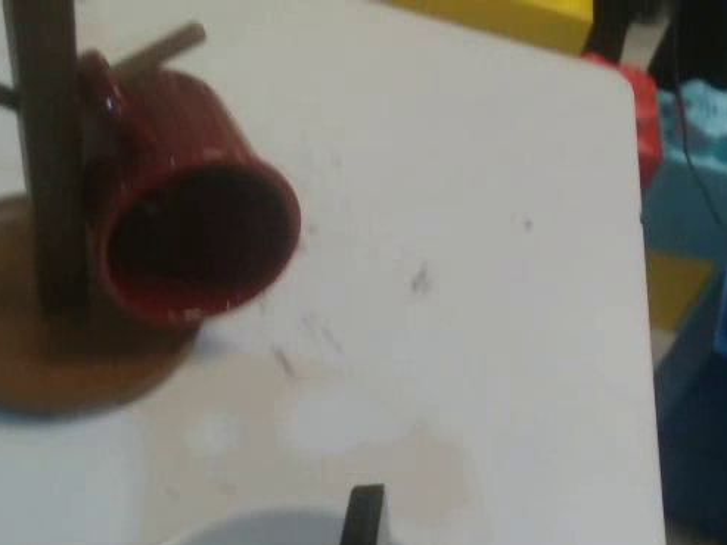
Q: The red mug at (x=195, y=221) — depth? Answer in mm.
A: ~495 millimeters.
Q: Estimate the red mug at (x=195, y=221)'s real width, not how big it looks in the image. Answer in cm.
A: ~9.0 centimeters.
